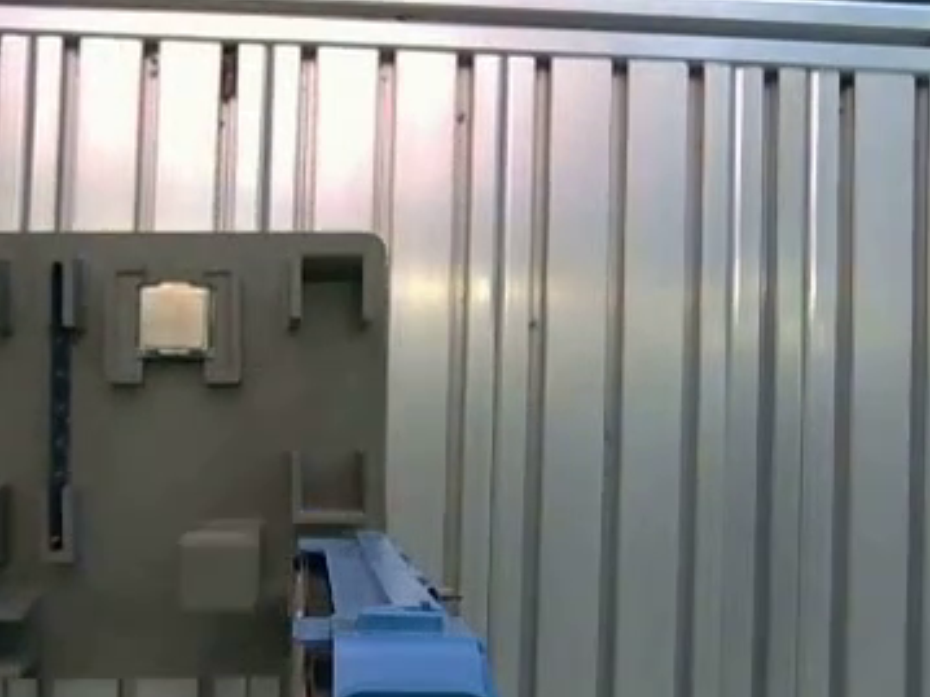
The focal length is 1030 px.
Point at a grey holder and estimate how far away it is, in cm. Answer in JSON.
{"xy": [174, 389], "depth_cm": 50.3}
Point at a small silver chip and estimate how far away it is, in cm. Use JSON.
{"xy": [174, 309], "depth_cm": 49.3}
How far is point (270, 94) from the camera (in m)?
0.519
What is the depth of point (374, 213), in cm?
51.9
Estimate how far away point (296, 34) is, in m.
0.520
